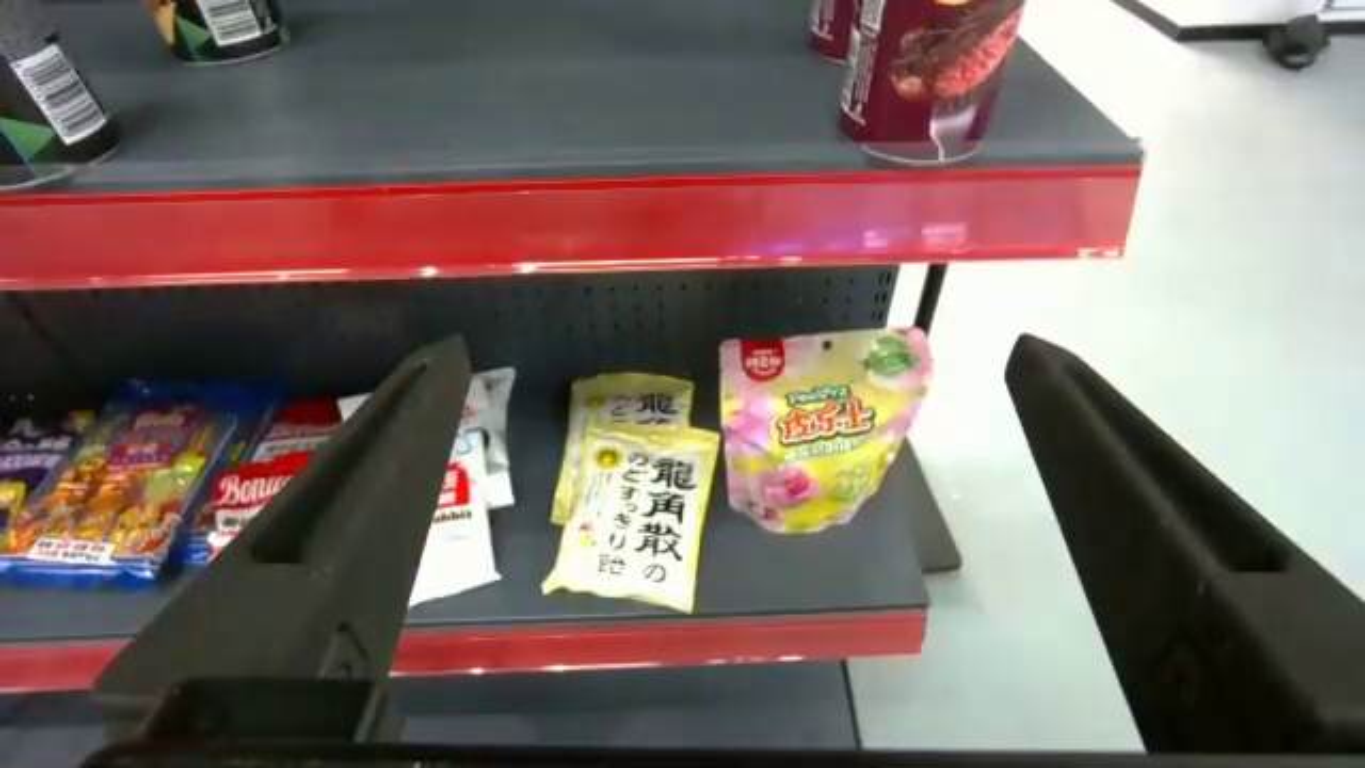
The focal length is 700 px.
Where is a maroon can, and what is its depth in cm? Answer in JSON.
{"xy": [930, 45], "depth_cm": 27.2}
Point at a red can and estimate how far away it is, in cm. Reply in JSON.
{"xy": [826, 35], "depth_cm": 38.0}
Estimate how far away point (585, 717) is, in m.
0.942
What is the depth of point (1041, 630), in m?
1.135
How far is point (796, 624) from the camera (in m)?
0.611
